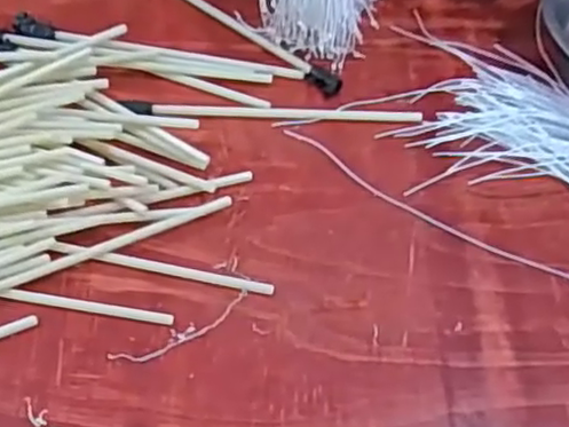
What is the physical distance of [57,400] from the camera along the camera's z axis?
365mm

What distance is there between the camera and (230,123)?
488mm

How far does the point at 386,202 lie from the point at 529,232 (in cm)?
8.5

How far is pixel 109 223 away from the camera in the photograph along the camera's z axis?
1.394 ft

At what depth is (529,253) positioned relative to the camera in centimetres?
44.2

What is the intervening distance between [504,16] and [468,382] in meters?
0.310

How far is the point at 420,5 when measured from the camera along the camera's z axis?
0.571 m

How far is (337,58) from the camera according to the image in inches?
20.22

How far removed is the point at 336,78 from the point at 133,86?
0.138m

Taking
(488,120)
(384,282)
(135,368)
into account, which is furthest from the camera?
(488,120)

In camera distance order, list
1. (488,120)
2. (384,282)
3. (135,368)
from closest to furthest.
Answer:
(135,368) → (384,282) → (488,120)

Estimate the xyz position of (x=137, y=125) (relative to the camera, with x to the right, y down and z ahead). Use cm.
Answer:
(-9.4, -5.6, 46.1)

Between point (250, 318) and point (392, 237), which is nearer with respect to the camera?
point (250, 318)

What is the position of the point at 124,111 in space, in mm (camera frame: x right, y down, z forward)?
(-106, -66, 473)

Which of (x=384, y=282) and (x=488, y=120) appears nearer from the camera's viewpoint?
(x=384, y=282)

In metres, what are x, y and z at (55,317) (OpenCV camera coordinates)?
(-0.131, 0.059, 0.395)

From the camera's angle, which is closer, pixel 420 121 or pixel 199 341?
pixel 199 341

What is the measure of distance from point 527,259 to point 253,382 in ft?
0.584

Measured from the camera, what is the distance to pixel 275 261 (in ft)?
1.412

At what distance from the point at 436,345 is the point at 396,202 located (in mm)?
100

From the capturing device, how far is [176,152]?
45.9cm

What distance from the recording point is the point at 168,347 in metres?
0.388

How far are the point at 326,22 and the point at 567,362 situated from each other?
10.05 inches
